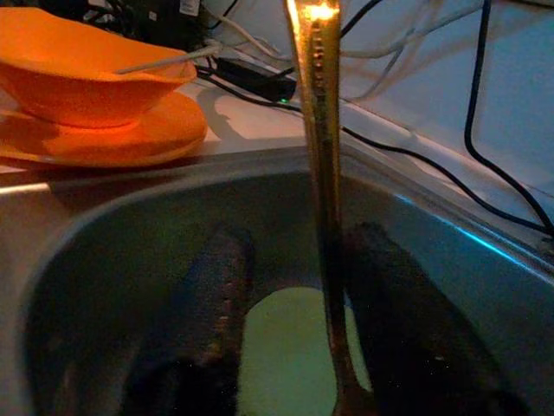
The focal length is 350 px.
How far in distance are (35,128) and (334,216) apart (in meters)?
0.277

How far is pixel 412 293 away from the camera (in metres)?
0.069

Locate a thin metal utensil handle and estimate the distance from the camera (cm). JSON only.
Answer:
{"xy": [317, 129], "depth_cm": 7.9}

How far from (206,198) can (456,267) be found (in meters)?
0.244

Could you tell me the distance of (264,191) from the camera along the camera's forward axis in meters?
0.336

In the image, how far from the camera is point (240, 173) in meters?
0.315

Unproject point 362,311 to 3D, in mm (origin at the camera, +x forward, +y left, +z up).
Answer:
(79, -20, -25)

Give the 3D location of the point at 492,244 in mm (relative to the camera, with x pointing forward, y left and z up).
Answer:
(314, -199, -38)

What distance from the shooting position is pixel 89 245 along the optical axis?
215 mm

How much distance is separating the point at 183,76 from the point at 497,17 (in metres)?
0.317

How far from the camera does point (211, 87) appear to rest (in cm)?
52.0

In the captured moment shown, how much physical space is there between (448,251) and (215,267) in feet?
1.048

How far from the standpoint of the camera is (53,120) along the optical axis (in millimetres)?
277

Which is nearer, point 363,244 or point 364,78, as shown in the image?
point 363,244

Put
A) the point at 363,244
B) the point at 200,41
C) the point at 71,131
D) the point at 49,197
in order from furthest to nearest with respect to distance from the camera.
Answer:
1. the point at 200,41
2. the point at 71,131
3. the point at 49,197
4. the point at 363,244

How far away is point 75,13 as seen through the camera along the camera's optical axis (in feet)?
1.663

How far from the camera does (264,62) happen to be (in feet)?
1.944

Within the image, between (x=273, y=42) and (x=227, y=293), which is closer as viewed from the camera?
(x=227, y=293)
